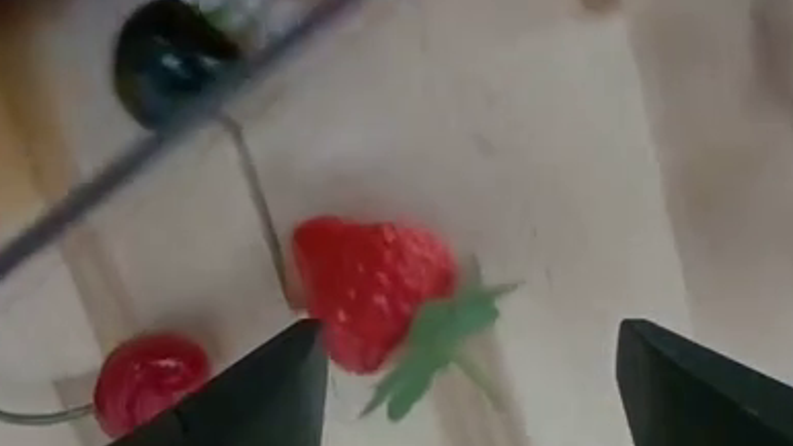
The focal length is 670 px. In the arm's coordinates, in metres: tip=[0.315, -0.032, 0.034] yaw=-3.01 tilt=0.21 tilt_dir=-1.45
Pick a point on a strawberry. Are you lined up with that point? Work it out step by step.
Strawberry: at (370, 290)
Spot straight below the gripper: (473, 289)
Offset right in the image ≈ -0.022 m
Offset up in the image ≈ 0.005 m
Image right, in the arm's axes = (cos(yaw), sin(yaw)) = (cos(-3.01), sin(-3.01)) = (-0.991, -0.131)
Image up, in the arm's axes = (-sin(yaw), cos(yaw)) = (0.131, -0.991)
Move = offset right · image right + offset up · image up = -0.022 · (-0.991, -0.131) + 0.005 · (0.131, -0.991) = (0.022, -0.002) m
Goal = tip + move = (0.315, -0.032) + (0.022, -0.002) = (0.337, -0.034) m
Distance to move = √(0.022² + (-0.002)²) = 0.022 m
Lined up (within 0.02 m)? 0.022 ≥ 0.02, so no
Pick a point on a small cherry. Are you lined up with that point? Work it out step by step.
Small cherry: at (150, 379)
Spot straight below the gripper: (473, 289)
Offset right in the image ≈ -0.066 m
Offset up in the image ≈ -0.014 m
Image right, in the arm's axes = (cos(yaw), sin(yaw)) = (cos(-3.01), sin(-3.01)) = (-0.991, -0.131)
Image up, in the arm's axes = (-sin(yaw), cos(yaw)) = (0.131, -0.991)
Move = offset right · image right + offset up · image up = -0.066 · (-0.991, -0.131) + (-0.014) · (0.131, -0.991) = (0.064, 0.023) m
Goal = tip + move = (0.315, -0.032) + (0.064, 0.023) = (0.379, -0.009) m
Distance to move = √(0.064² + 0.023²) = 0.068 m
Lined up (within 0.02 m)? 0.068 ≥ 0.02, so no
